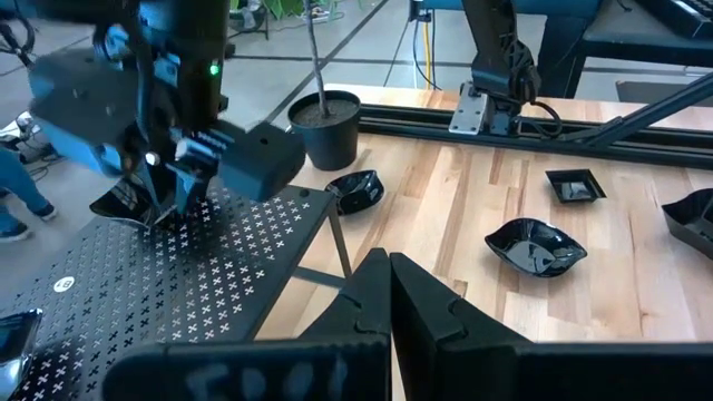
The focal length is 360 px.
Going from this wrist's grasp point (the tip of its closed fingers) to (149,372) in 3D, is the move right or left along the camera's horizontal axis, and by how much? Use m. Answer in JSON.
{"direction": "left", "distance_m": 0.031}

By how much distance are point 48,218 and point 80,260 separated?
7.292 feet

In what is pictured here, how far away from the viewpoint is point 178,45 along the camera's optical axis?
0.210 meters

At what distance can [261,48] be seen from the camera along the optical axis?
3424 mm

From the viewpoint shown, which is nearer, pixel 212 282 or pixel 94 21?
pixel 94 21

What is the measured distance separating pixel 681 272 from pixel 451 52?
2.795 m

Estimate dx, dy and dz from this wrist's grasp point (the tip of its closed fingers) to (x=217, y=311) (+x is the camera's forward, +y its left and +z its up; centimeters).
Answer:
(15.8, 11.6, -6.1)

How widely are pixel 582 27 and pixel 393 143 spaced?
509 millimetres

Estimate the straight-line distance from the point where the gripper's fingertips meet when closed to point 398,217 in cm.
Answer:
41.4

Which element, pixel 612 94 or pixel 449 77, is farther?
pixel 449 77

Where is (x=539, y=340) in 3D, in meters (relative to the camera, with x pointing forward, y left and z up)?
(0.384, -0.193, -0.147)

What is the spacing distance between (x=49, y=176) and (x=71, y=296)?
2668mm

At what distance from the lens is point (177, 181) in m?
0.308

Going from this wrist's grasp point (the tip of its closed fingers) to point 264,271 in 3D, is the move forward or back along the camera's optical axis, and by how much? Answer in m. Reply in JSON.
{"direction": "forward", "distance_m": 0.179}

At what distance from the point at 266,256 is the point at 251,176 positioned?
9.1 cm

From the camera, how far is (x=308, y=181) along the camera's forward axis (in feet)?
1.989

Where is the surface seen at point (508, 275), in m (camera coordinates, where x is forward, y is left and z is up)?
(0.430, -0.178, -0.086)

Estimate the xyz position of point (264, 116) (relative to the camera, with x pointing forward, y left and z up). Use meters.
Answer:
(2.512, 0.663, 0.609)

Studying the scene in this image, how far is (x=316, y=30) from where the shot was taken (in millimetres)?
3589

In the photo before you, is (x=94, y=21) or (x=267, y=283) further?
(x=267, y=283)

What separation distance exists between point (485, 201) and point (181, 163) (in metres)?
0.409

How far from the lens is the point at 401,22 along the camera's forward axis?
11.401 ft

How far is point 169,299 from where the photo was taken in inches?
11.07

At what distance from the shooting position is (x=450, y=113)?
676 millimetres

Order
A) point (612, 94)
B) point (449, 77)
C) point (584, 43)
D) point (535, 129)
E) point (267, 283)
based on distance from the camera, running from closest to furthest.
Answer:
1. point (267, 283)
2. point (535, 129)
3. point (584, 43)
4. point (612, 94)
5. point (449, 77)

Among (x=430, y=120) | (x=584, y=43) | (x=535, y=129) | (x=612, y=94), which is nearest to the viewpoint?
(x=535, y=129)

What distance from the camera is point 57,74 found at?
9.32 inches
